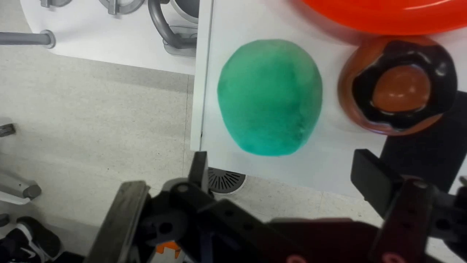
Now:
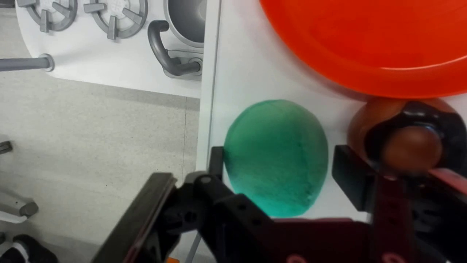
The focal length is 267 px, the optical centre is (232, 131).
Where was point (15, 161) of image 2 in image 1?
[18, 143]
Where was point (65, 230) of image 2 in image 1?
[68, 212]
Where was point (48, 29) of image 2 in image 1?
[49, 4]
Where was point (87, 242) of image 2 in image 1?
[89, 225]
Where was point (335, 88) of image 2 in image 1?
[331, 33]
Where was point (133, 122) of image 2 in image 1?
[134, 106]
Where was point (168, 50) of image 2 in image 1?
[169, 24]
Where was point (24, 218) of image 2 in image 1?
[28, 200]
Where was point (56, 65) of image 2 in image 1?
[57, 41]
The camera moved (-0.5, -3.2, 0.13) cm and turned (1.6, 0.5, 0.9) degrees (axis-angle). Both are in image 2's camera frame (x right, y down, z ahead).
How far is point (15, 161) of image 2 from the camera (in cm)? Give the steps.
Same point in image 1: (18, 143)
Lens distortion: small
Corrected for the turn = (18, 143) rotated by (-1.6, -0.5, -0.9) degrees = (14, 154)
Parallax in y = 154 - 161 = -7 px, too small to triangulate
Estimated depth ≈ 134.1 cm
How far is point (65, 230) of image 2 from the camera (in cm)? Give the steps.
Same point in image 1: (68, 212)
Lens distortion: small
Corrected for the turn = (68, 212) rotated by (-1.6, -0.5, -0.9) degrees = (65, 223)
Parallax in y = 223 - 230 = -7 px, too small to triangulate
Estimated depth ≈ 140.7 cm
